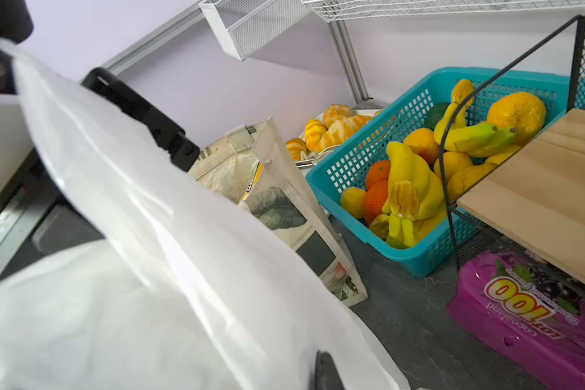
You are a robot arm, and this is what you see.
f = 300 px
**On which side of the purple snack bag at (570,348) do the gripper's jaws appear in the photo, left or right?
A: left
B: right**
A

**Would the fingertips end up short of the purple snack bag at (570,348) if the gripper moved forward exactly 40 millimeters?
A: No
B: Yes**
B

